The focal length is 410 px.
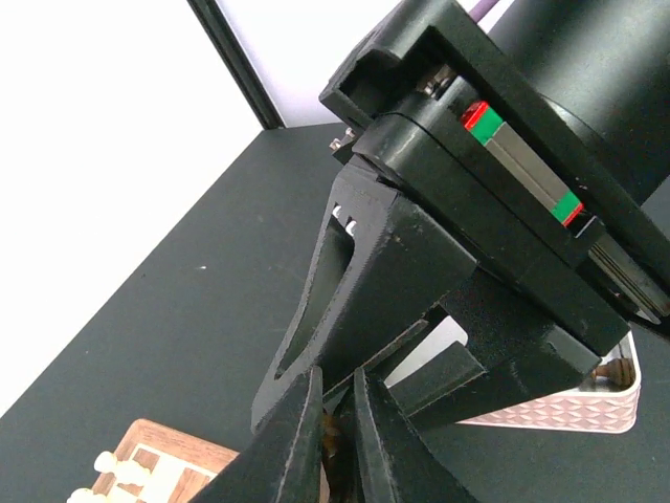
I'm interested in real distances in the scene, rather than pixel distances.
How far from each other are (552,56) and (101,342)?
0.57m

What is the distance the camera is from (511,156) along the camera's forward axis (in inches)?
2.86

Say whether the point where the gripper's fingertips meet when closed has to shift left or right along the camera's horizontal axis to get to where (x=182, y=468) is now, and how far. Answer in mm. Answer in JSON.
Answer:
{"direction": "left", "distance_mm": 117}

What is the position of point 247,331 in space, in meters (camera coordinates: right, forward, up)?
(-0.091, 0.417, -0.078)

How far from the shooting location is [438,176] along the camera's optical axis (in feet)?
0.23

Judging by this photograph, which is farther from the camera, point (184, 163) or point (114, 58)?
point (184, 163)

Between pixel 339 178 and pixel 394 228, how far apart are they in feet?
0.19

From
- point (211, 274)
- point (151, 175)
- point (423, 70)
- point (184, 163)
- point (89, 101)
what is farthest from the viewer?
point (184, 163)

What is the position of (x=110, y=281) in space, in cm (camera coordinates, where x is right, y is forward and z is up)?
(-34.2, 61.6, -4.1)

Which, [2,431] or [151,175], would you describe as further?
[151,175]

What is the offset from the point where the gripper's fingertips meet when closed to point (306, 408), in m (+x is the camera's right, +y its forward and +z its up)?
(-0.006, -0.023, 0.006)

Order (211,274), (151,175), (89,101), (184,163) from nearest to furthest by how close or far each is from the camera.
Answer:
(211,274) → (89,101) → (151,175) → (184,163)

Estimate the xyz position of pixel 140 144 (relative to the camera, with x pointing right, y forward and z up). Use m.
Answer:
(-0.301, 0.626, 0.170)

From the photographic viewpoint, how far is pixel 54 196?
54.5 cm

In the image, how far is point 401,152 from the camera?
6.9 centimetres

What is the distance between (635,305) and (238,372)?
34.7 centimetres

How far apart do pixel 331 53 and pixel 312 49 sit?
0.04m

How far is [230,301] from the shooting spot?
46.1 centimetres

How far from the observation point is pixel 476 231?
75 mm

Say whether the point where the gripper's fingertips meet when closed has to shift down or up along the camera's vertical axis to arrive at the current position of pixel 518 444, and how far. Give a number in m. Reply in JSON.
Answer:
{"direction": "down", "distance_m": 0.084}

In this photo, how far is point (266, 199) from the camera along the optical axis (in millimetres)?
585

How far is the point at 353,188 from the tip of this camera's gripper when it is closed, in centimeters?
5.3

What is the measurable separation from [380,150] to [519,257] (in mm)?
34

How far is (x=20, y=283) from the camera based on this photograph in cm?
52.6

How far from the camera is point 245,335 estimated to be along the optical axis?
0.41m

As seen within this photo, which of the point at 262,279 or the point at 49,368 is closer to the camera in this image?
the point at 262,279

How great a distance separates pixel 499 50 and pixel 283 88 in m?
0.73
